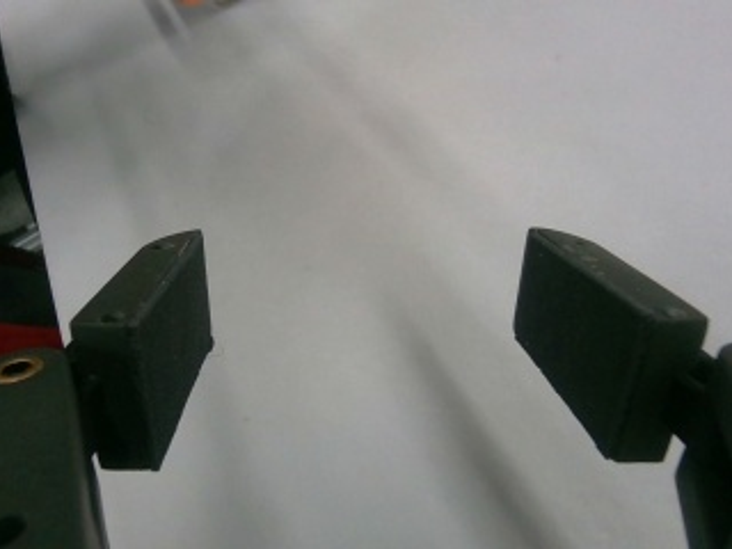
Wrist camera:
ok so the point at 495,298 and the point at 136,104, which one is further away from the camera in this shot the point at 136,104
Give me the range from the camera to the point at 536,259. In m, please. 0.102 m
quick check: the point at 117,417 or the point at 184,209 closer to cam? the point at 117,417
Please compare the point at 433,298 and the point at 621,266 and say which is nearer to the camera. the point at 621,266
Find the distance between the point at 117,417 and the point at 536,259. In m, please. 0.082 m
